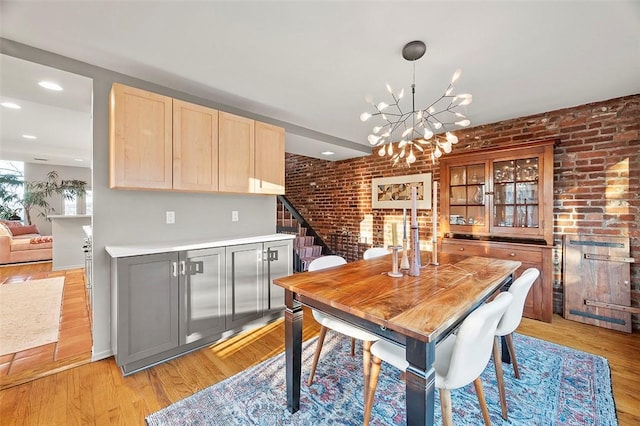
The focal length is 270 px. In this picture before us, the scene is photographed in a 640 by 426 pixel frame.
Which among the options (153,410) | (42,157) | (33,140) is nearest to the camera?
(153,410)

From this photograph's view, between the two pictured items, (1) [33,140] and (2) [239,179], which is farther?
(1) [33,140]

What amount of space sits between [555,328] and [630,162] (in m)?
1.84

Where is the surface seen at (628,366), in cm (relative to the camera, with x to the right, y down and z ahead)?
(242, 120, 212)

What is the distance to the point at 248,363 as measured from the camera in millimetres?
2191

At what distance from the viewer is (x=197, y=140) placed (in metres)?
2.54

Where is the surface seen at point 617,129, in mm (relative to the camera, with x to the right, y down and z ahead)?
(3066, -860, 2795)

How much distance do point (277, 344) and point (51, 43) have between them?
9.43 feet

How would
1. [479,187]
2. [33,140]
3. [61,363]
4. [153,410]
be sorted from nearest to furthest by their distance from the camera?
1. [153,410]
2. [61,363]
3. [479,187]
4. [33,140]

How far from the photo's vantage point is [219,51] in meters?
2.02

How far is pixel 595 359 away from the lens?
2.20 metres

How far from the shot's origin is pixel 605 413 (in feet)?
5.39

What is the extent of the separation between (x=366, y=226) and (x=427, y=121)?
7.34ft

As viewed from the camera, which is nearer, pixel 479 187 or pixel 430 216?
pixel 479 187

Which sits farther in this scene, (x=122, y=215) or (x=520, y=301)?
(x=122, y=215)

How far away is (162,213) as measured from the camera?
8.68ft

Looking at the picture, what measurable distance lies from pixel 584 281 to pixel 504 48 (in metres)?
2.60

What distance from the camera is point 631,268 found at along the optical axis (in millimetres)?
2738

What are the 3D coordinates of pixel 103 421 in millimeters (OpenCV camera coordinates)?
(-1272, 1225, 1594)

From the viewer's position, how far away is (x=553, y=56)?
80.4 inches

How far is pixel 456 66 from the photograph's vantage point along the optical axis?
2166mm

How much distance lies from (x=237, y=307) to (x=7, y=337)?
7.02 ft

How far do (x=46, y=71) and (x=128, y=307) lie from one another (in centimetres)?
188
